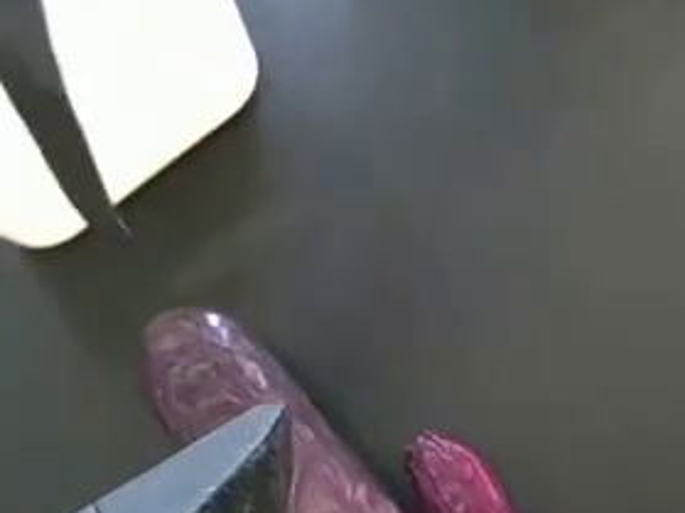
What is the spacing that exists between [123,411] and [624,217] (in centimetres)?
19.4

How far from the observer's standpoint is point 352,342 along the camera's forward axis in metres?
0.29

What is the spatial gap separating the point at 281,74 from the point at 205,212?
6.7cm

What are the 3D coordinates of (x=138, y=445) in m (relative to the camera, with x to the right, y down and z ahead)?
(-0.071, 0.067, 0.292)

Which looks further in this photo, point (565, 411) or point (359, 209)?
point (359, 209)

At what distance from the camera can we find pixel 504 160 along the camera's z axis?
0.30 meters

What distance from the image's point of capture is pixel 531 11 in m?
0.32

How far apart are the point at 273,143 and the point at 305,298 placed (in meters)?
0.07

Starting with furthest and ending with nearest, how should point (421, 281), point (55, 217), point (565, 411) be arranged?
point (55, 217)
point (421, 281)
point (565, 411)

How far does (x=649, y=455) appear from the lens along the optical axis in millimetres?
243

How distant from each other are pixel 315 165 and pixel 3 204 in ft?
0.37

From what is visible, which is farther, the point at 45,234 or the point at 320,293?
the point at 45,234

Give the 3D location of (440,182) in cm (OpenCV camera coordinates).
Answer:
(3.8, -2.8, 30.3)

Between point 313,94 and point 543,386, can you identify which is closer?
point 543,386

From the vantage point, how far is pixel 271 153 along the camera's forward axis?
328mm

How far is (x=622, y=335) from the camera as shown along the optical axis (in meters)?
0.26

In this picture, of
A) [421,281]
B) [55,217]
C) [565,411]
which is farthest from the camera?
[55,217]

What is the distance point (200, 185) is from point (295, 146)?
4.1 centimetres

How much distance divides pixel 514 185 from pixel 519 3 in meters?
0.08

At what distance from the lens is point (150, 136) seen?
0.32 meters

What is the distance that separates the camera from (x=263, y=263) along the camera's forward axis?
0.31 meters

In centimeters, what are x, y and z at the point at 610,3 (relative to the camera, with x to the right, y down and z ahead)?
(10.7, -10.1, 31.6)

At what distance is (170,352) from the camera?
26.0 centimetres
